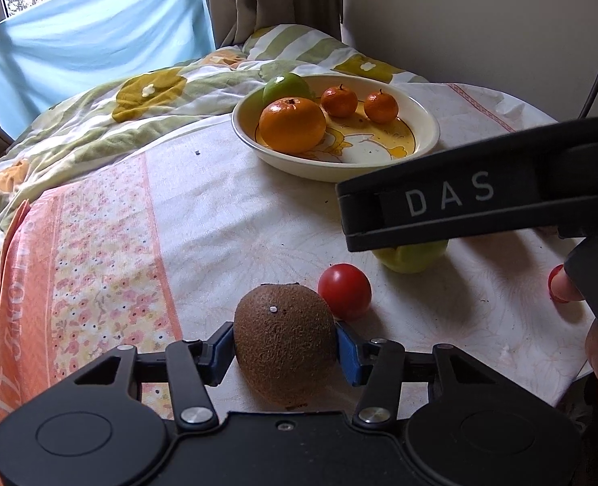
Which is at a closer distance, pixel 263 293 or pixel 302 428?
pixel 302 428

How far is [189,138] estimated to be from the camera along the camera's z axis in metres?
0.316

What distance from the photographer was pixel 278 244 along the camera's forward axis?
0.699ft

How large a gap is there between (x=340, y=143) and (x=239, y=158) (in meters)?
0.098

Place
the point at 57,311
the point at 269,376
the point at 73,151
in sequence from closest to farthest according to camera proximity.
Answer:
the point at 269,376 → the point at 57,311 → the point at 73,151

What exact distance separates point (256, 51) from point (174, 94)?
0.473 m

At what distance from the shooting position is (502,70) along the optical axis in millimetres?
661

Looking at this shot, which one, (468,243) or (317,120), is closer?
(468,243)

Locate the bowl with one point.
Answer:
(420, 150)

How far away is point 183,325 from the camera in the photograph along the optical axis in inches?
6.87

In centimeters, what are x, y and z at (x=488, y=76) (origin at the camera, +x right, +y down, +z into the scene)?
(61.8, -54.7, 72.3)

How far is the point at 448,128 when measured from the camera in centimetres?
31.8

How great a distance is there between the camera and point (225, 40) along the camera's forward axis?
1093 millimetres

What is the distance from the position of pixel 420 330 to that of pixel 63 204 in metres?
0.359

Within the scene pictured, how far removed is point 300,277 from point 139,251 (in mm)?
128

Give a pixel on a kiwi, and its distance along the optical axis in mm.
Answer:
(286, 344), 118 mm

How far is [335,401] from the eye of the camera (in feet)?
0.472

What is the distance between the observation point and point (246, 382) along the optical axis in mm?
152

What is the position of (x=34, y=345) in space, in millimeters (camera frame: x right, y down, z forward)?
(-208, 77, 157)
